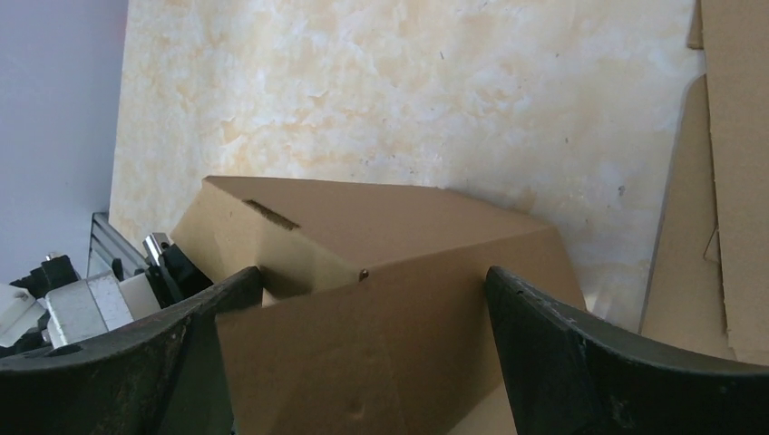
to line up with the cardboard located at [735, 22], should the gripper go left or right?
right
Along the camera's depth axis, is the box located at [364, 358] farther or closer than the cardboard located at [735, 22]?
closer
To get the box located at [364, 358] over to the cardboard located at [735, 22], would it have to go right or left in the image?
right
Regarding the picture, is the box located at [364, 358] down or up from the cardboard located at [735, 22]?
down
